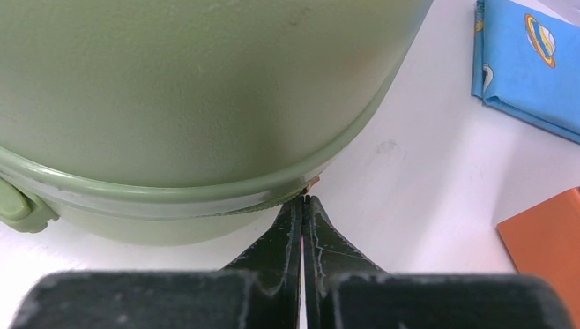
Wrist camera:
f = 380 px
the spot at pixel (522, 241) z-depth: 9.8 inches
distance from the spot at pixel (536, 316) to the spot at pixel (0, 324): 9.8 inches
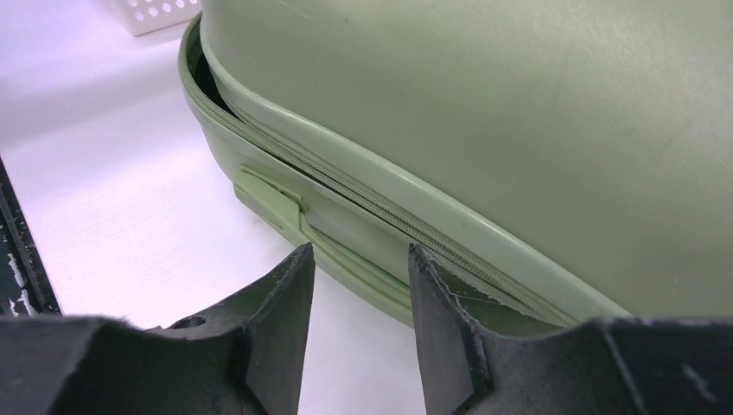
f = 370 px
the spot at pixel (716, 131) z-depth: 4.2 inches
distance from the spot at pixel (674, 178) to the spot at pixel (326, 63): 5.2 inches
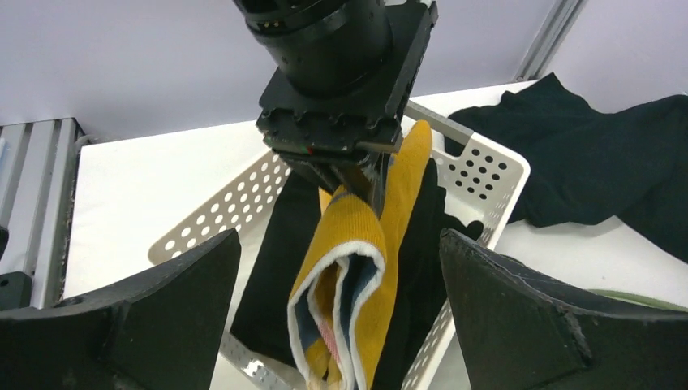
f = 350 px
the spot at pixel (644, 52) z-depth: 19.0 inches
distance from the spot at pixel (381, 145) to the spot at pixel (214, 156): 12.3 inches
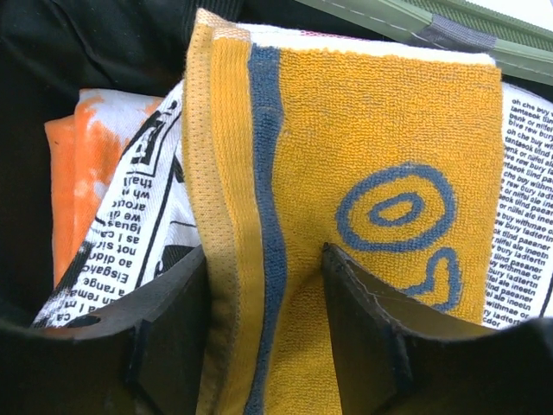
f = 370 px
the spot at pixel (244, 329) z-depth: 5.1 inches
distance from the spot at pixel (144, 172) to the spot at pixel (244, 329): 2.7 inches
